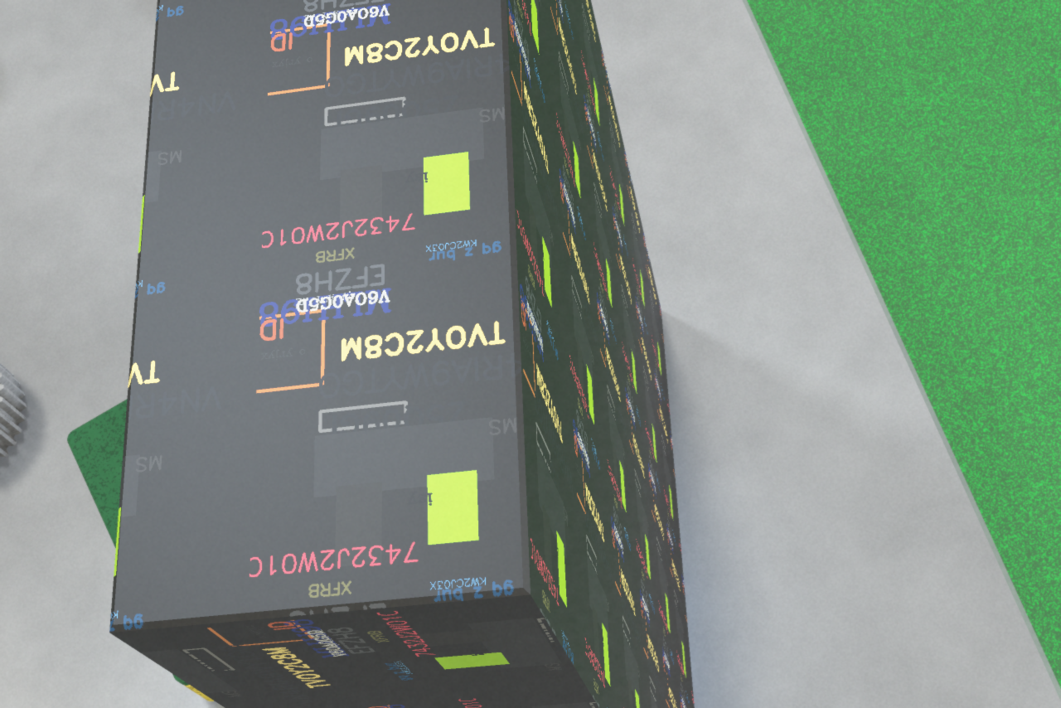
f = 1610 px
### the depth at the surface at 653,362? (in m)
0.499 m.

### What's the distance to the surface at 529,288 from the camera position? (in m)
0.239 m.

### Which sits in front relative to the camera, the surface at 4,401 or the surface at 415,114?
The surface at 415,114.

### am i right that the surface at 394,249 is further from camera than the surface at 651,361
No.

### How far is the surface at 557,267 from the surface at 653,362? (in m)
0.226 m.

